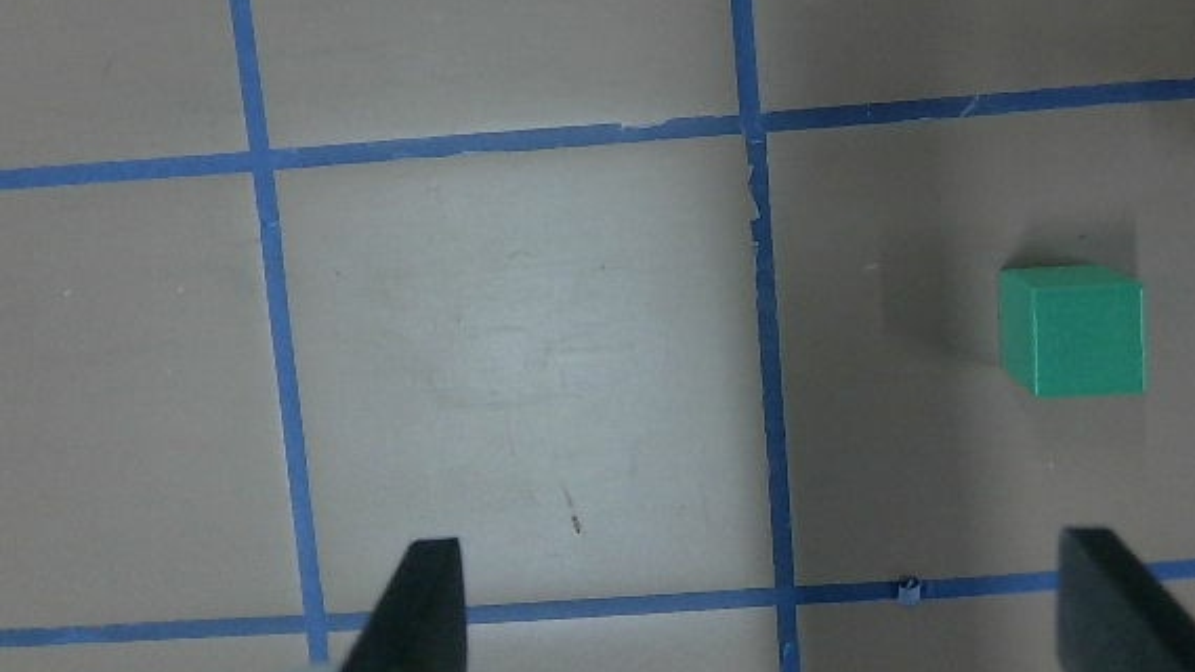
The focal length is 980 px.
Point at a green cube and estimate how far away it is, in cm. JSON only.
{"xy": [1072, 322], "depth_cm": 42.3}
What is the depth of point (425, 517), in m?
0.505
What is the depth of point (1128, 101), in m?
0.460
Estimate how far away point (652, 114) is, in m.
0.468
